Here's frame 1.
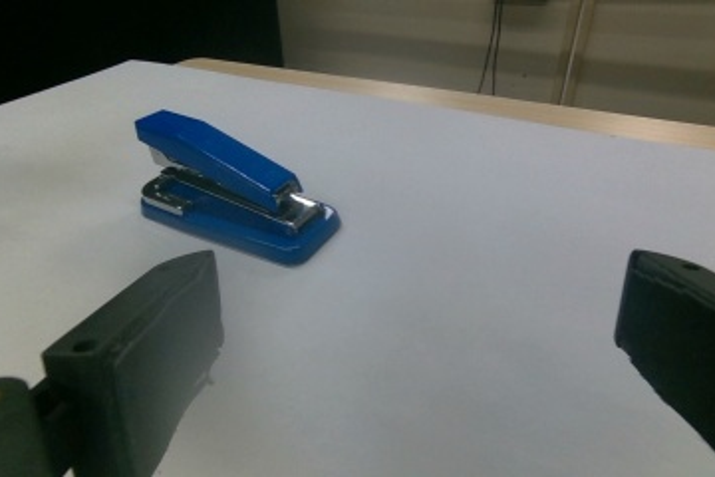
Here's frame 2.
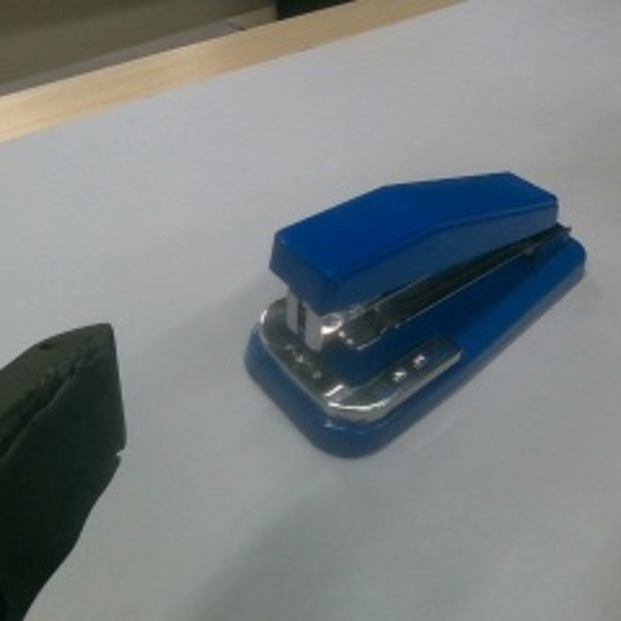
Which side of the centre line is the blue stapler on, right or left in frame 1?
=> Left.
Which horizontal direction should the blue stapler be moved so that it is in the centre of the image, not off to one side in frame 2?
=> Left.
